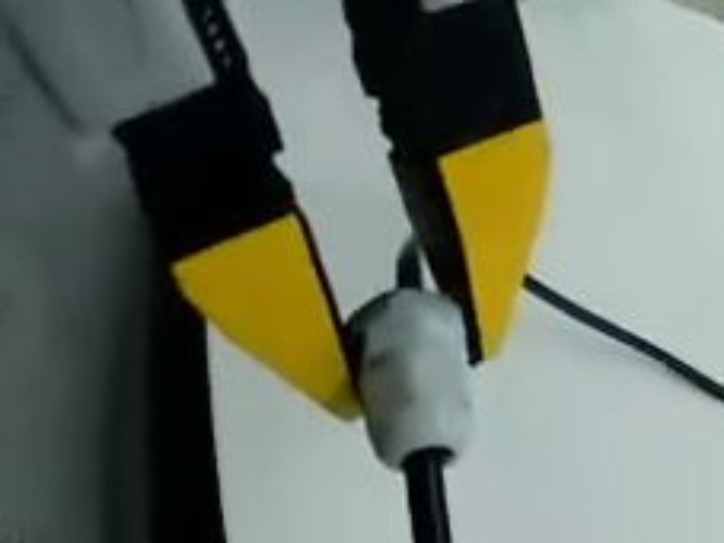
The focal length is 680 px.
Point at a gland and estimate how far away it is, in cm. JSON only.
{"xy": [413, 378], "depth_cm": 11.1}
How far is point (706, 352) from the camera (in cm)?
34.7
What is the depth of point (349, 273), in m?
0.281
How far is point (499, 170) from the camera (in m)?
0.108
